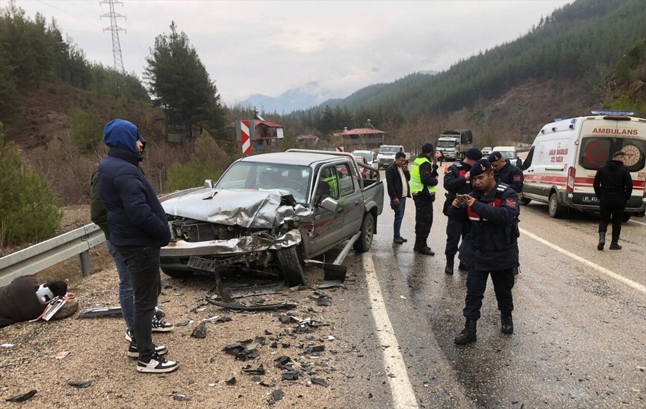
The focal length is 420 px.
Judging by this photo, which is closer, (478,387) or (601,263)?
(478,387)

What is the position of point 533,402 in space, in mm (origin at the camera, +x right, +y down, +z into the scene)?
(1543, 1452, 3062)

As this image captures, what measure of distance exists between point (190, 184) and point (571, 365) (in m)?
12.2

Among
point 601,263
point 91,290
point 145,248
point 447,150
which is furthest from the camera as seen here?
point 447,150

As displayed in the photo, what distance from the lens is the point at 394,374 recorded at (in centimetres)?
340

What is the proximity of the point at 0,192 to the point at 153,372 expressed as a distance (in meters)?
7.25

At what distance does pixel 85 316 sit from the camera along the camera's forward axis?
4336 mm

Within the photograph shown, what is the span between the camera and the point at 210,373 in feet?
10.8

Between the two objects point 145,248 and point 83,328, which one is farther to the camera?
point 83,328

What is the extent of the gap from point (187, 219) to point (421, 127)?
67.2m

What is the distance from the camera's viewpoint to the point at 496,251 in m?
4.04

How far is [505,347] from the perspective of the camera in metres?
3.96

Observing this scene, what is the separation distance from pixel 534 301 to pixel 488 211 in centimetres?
204

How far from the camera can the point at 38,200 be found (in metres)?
8.83

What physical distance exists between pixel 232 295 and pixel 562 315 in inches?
149

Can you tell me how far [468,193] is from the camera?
233 inches

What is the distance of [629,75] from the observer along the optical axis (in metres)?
35.8

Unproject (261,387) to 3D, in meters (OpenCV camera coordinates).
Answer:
(-0.46, 1.36, 3.12)

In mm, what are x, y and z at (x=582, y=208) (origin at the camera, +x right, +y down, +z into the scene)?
(6494, 88, 10438)

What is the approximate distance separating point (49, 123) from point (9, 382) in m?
61.0

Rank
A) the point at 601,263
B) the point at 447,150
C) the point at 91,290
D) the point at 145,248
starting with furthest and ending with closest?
the point at 447,150 > the point at 601,263 > the point at 91,290 > the point at 145,248

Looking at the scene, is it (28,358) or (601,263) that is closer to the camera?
(28,358)

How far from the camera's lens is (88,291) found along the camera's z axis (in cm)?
518
